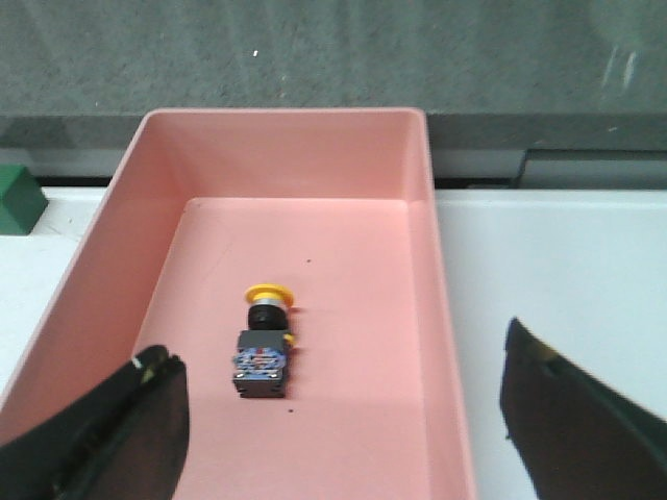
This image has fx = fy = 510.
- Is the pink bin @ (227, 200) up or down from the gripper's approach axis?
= down
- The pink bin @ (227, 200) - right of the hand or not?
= no
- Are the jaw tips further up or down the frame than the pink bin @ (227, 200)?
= down
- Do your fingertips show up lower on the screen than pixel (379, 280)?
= yes
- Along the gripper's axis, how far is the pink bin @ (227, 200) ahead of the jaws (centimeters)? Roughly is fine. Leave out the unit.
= 39
